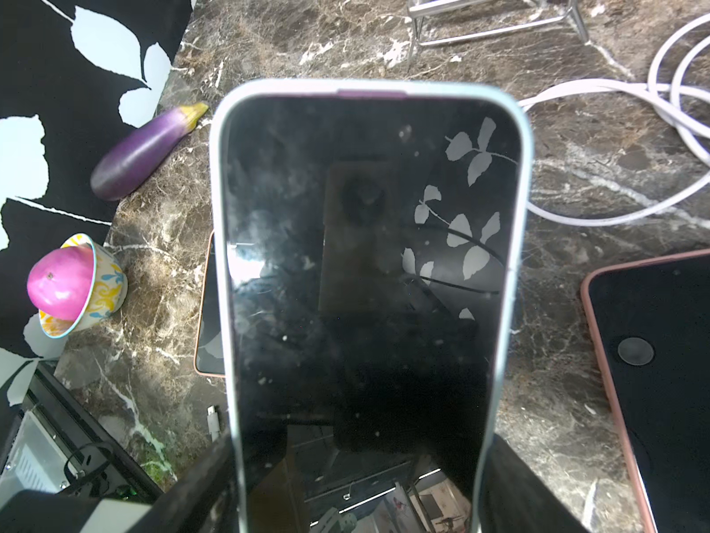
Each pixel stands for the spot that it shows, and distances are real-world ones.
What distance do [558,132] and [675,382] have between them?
16.1cm

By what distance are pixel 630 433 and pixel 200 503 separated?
210 mm

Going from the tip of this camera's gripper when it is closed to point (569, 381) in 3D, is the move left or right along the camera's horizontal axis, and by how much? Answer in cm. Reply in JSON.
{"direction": "right", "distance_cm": 13.2}

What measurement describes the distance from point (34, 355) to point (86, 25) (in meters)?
0.46

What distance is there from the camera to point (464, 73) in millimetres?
259

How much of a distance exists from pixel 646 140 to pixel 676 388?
0.14m

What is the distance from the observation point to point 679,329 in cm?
16.3

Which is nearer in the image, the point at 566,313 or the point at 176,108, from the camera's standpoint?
the point at 566,313

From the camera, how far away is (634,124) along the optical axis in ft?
0.66

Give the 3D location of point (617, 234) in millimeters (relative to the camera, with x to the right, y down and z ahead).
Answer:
(167, -19, 191)

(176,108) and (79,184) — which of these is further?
(79,184)

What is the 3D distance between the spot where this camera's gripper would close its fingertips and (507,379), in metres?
0.14

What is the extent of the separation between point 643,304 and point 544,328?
0.05m

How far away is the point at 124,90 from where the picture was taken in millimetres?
472

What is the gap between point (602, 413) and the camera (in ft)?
0.57

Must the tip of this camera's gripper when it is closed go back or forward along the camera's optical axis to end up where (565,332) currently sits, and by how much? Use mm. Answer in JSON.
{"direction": "forward", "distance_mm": 96}

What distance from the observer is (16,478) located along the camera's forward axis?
0.40 meters

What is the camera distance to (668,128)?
0.19 meters

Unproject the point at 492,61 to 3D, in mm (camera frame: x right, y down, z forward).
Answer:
(113, -158, 251)

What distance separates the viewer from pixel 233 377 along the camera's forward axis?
0.09 metres

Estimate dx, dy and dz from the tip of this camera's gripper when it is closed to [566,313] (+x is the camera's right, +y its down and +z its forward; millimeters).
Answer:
(136, -24, 98)

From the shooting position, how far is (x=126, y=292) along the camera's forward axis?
1.280 ft

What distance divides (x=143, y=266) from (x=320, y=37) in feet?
1.12

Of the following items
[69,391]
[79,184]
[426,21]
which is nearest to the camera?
[426,21]

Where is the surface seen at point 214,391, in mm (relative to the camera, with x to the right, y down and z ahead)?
(-141, 116, 295)

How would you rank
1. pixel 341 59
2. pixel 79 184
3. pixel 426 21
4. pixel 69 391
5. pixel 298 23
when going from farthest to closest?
pixel 79 184, pixel 69 391, pixel 298 23, pixel 341 59, pixel 426 21

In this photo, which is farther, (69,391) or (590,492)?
(69,391)
